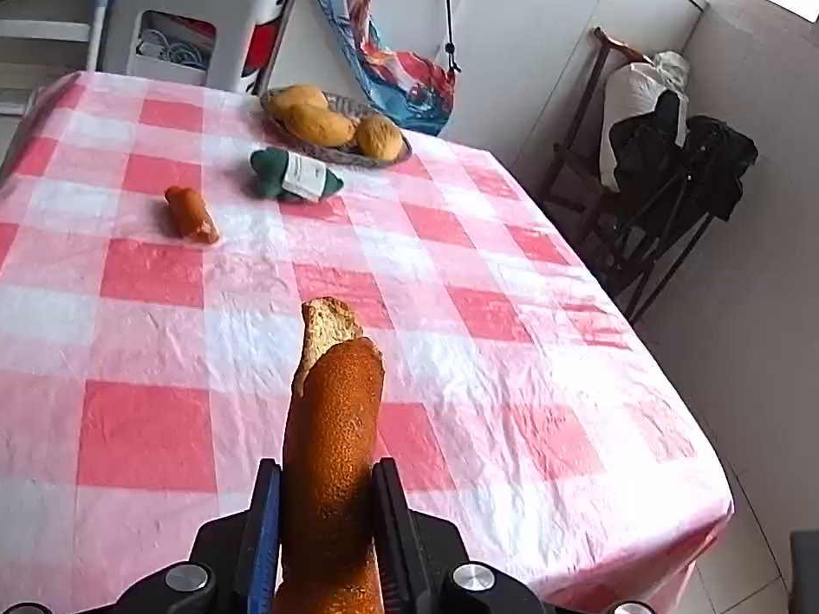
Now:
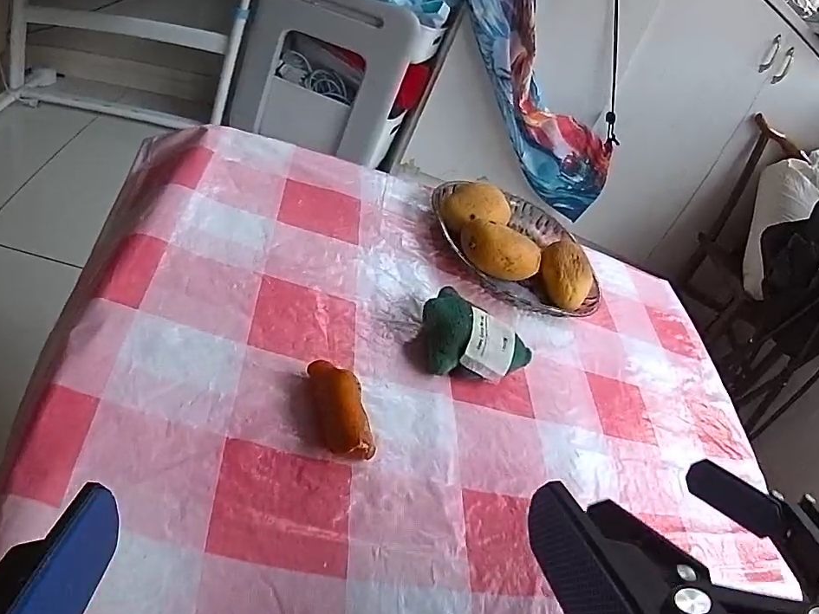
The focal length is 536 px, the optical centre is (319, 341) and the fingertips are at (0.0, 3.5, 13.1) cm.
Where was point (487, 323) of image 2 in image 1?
[301, 160]
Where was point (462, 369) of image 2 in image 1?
[285, 193]
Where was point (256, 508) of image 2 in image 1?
[134, 272]
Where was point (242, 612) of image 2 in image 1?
[128, 329]
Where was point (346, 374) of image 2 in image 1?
[192, 191]
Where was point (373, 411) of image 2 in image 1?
[218, 221]
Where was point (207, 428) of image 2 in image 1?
[96, 234]
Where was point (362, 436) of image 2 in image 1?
[206, 221]
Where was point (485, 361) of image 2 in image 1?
[302, 184]
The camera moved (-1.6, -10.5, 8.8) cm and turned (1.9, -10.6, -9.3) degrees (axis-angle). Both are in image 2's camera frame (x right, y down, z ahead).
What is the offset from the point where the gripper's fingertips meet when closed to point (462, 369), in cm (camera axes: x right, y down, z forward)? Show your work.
Same point in image 1: (285, 193)
Lens distortion: small
Corrected for the turn = (285, 193) rotated by (-1.9, 10.6, 9.3) degrees = (407, 215)
Shift in y = 215 - 369 = -154 px
Pixels from centre = 215 - 341 = -126 px
Depth = (focal length · move down - pixels from centre · move ahead) / shift = (536 · (-10.5) - (-126) · 8.8) / (-154) = (-5628 - (-1108.8)) / (-154) = -4519.2 / (-154) = 29.3 cm
Right of the camera ≈ 8.0 cm
Down from the camera ≈ 1.6 cm
From the fingertips = (right, down, depth) - fingertips = (8.0, 1.6, 29.3) - (0.0, 3.5, 13.1) = (8.0, -1.9, 16.2) cm
Would closing now pinch that exact spot? no
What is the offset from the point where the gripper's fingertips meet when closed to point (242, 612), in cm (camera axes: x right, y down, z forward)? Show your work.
Same point in image 1: (128, 329)
Lens distortion: too large to triangulate
Depth ≈ 17.1 cm
Right of the camera ≈ -2.7 cm
Down from the camera ≈ 9.6 cm
From the fingertips = (right, down, depth) - fingertips = (-2.7, 9.6, 17.1) - (0.0, 3.5, 13.1) = (-2.7, 6.1, 4.0) cm
Would closing now pinch that exact spot? no
